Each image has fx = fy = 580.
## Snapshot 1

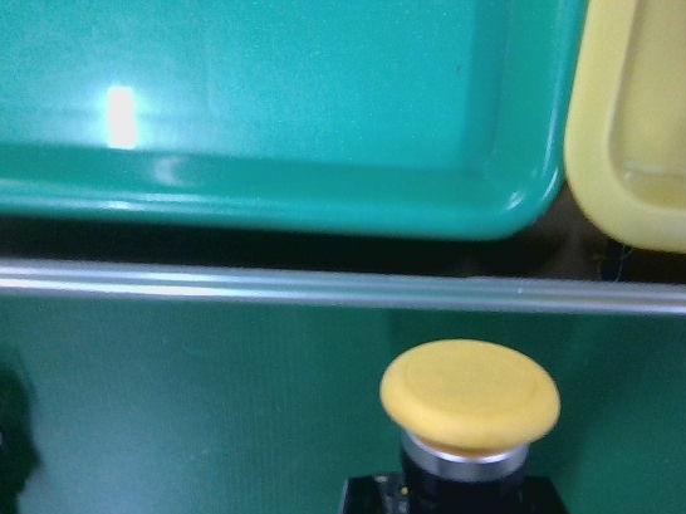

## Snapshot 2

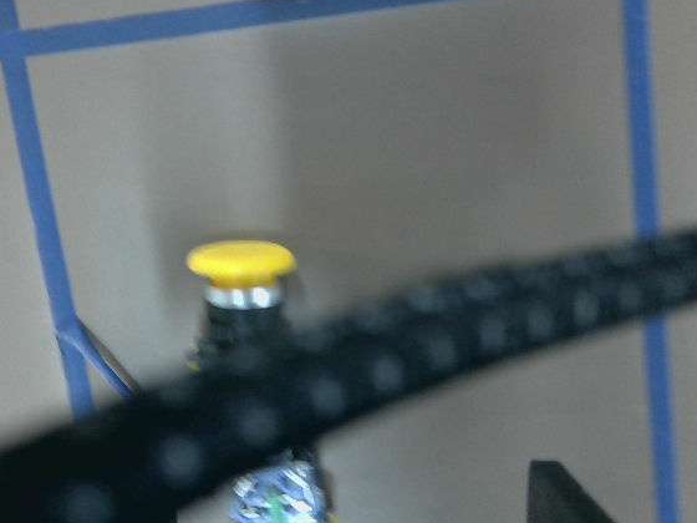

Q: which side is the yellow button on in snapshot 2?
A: Left
